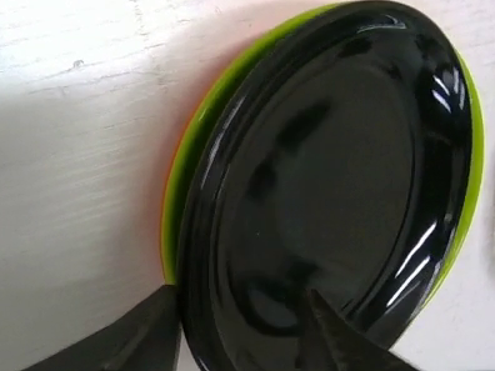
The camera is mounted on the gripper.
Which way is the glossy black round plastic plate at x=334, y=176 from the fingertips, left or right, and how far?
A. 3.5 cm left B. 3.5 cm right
B
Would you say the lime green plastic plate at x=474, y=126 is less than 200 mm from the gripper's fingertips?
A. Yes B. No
A
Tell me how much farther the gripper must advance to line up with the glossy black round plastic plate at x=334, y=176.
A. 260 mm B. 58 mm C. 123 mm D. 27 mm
B
